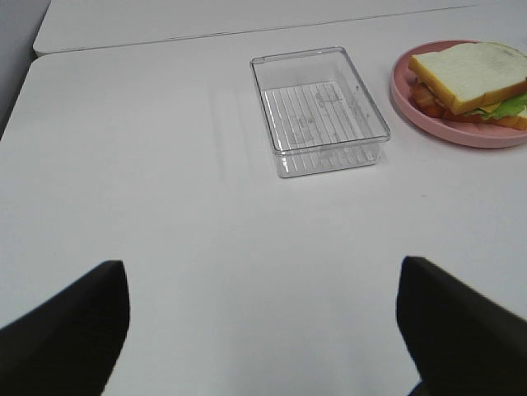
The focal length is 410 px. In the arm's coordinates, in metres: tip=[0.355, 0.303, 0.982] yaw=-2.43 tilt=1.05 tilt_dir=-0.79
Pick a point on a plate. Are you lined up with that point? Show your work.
Plate: pixel (467, 134)
Going straight down, the gripper lands: below the image
Gap right in the image ≈ 0.215 m
Gap up in the image ≈ 0.290 m
Image right, in the arm's axes = (cos(yaw), sin(yaw)) = (cos(-2.43), sin(-2.43)) = (-0.757, -0.653)
Image up, in the arm's axes = (-sin(yaw), cos(yaw)) = (0.653, -0.757)
Move = gap right · image right + gap up · image up = 0.215 · (-0.757, -0.653) + 0.290 · (0.653, -0.757) = (0.027, -0.360) m
New position = tip + move = (0.355, 0.303) + (0.027, -0.360) = (0.382, -0.057) m
Distance to move = √(0.027² + (-0.360)²) = 0.361 m
Lined up (within 0.02 m)? 0.361 ≥ 0.02, so no
